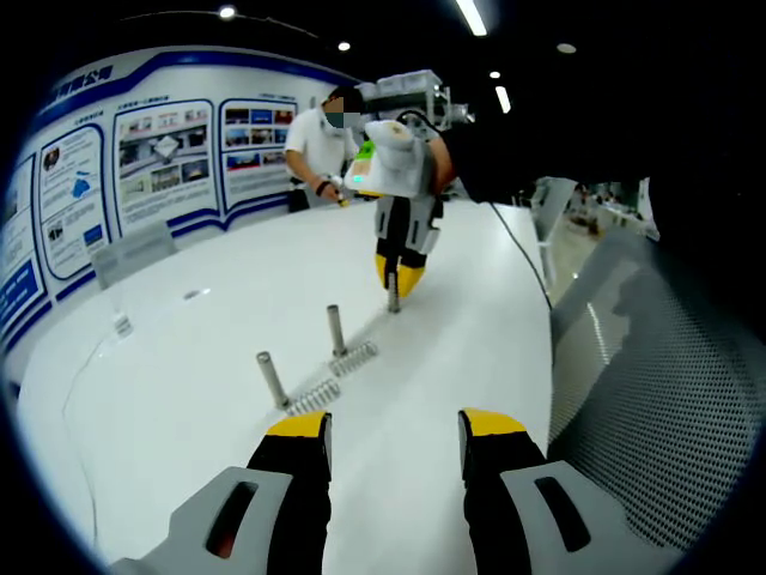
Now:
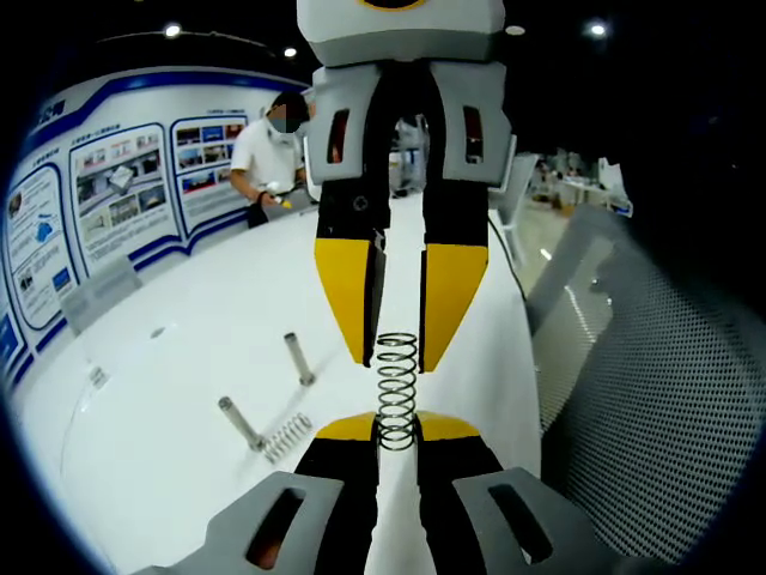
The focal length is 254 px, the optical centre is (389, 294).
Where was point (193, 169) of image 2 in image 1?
[239, 148]
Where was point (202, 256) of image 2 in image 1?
[241, 233]
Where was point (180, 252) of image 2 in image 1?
[216, 226]
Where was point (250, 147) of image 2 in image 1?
[303, 135]
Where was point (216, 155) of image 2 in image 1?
[262, 137]
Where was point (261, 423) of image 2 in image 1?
[291, 384]
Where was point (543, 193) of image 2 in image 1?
[582, 216]
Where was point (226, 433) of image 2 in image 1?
[253, 390]
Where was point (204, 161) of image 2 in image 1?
[250, 142]
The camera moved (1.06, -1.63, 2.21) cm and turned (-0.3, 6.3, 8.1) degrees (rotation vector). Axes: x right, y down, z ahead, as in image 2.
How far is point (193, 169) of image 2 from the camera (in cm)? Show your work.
Same point in image 1: (239, 148)
Lens distortion: too large to triangulate
Depth ~ 156.3 cm
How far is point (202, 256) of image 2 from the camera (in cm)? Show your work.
Same point in image 1: (241, 233)
Lens distortion: too large to triangulate
Depth ~ 81.2 cm
